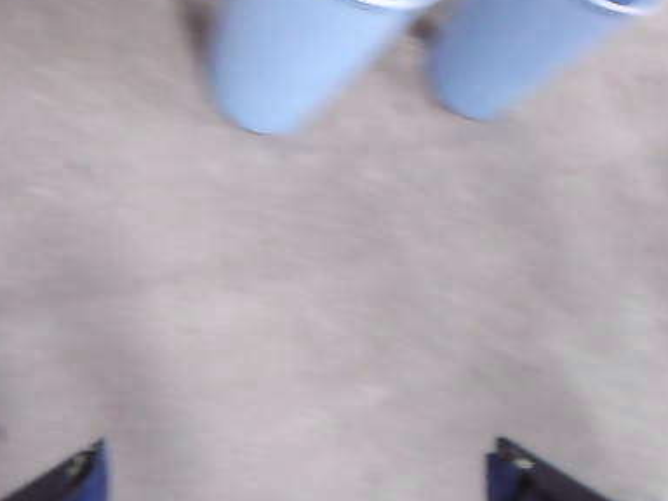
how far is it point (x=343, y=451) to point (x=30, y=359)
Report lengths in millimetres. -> About 136 millimetres, straight-line.
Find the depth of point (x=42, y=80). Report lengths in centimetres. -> 36.0 centimetres, roughly.
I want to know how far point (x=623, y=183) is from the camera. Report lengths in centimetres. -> Close to 51.7 centimetres.
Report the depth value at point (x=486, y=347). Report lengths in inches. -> Looks like 15.9 inches.
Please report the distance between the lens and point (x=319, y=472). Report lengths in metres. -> Close to 0.329 metres.
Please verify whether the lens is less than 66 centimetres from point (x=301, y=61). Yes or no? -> yes
